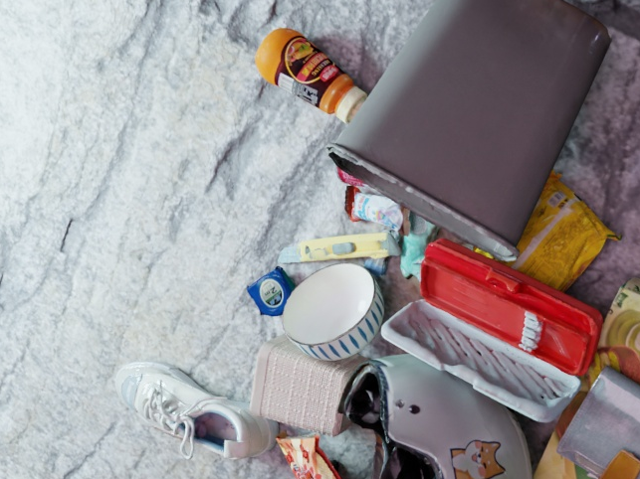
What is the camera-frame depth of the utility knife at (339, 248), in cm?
105.8
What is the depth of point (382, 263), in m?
1.026
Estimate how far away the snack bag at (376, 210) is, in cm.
101.8
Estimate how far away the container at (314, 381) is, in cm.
105.8
